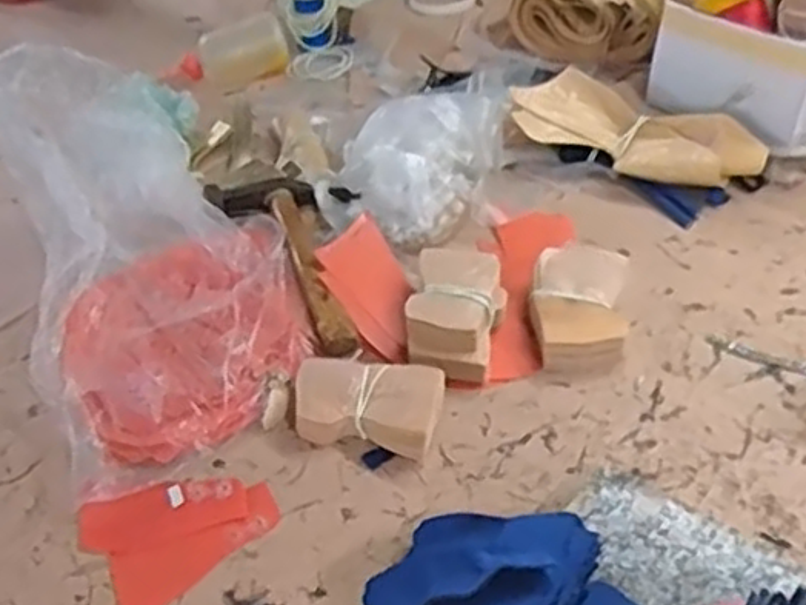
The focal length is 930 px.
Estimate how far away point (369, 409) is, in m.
0.625
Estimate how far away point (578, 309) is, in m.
0.669
